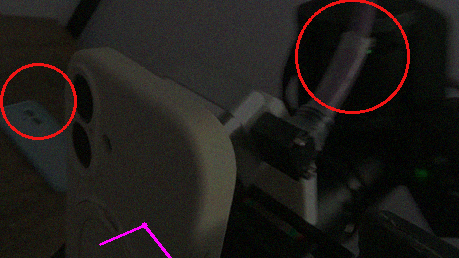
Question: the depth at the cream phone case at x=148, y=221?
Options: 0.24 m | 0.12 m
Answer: 0.12 m

